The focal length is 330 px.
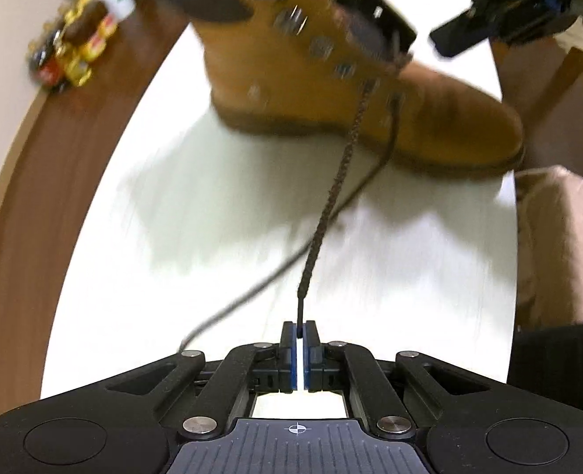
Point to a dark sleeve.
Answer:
(581, 355)

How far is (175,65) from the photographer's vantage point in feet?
1.028

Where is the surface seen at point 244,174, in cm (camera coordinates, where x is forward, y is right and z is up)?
(25.6, -3.7, 4.9)

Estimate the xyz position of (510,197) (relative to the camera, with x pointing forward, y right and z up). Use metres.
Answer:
(0.225, 0.178, 0.033)

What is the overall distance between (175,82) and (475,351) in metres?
0.362

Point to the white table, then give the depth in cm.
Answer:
[207, 205], 24.9 cm

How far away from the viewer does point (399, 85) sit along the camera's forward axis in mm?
166

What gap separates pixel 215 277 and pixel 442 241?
6.51 inches

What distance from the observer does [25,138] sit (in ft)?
3.889

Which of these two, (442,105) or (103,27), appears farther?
(103,27)

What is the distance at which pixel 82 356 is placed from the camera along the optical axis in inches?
8.50

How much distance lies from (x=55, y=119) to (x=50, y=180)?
0.371 m

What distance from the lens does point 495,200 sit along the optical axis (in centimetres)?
22.6

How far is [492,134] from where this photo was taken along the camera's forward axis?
0.649ft

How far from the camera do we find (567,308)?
1.319 feet

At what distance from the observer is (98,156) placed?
3.555ft

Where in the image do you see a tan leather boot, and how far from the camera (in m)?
(449, 113), 0.197 m

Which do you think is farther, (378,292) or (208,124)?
(208,124)

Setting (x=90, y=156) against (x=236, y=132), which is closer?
(x=236, y=132)

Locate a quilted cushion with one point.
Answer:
(578,245)

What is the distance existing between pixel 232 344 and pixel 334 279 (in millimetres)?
81
